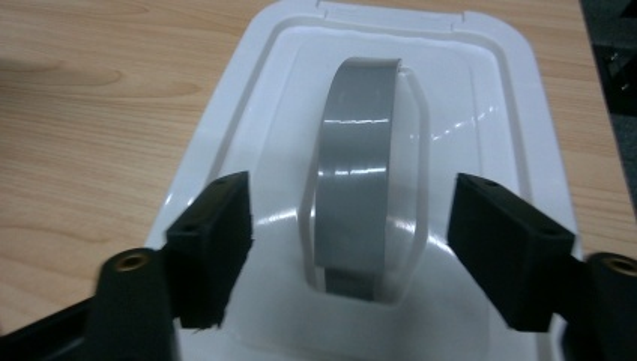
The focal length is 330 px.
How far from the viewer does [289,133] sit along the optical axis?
171mm

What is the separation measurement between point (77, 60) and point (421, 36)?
0.217 meters

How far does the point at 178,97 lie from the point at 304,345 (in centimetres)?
14.7

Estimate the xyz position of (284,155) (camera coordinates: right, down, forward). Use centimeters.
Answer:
(-1.7, -1.2, 16.4)

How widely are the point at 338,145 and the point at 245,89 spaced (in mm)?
90

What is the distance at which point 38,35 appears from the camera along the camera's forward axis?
8.47 inches

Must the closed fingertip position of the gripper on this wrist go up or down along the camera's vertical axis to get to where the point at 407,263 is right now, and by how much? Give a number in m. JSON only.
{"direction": "down", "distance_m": 0.028}

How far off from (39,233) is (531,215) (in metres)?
0.188

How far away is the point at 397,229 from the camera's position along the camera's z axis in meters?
0.143

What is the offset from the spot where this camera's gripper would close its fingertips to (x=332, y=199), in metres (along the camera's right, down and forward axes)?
(-0.004, 0.000, 0.002)

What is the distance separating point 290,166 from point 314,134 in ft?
0.074

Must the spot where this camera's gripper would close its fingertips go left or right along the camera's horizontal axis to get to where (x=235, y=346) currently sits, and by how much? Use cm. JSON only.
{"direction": "left", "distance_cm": 4.0}

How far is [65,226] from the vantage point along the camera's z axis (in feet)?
0.482

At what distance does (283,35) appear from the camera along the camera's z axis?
0.692ft

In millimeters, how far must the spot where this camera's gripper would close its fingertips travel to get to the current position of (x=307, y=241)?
38

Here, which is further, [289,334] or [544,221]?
[289,334]

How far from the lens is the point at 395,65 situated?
136 millimetres

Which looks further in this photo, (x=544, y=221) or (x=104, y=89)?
(x=104, y=89)

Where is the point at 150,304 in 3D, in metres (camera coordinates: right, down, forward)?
(-0.028, 0.021, 0.054)

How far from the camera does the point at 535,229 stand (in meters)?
0.068

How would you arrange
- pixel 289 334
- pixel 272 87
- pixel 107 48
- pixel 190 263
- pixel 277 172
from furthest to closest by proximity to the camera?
pixel 107 48 → pixel 272 87 → pixel 277 172 → pixel 289 334 → pixel 190 263

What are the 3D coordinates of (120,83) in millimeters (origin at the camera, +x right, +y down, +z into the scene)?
(-117, -57, 192)

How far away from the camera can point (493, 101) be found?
0.591ft

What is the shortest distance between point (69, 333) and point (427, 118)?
6.57 inches

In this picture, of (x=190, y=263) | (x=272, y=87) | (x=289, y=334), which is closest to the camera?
(x=190, y=263)

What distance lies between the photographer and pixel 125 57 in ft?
0.666

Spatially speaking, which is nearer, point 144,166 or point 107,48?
point 144,166
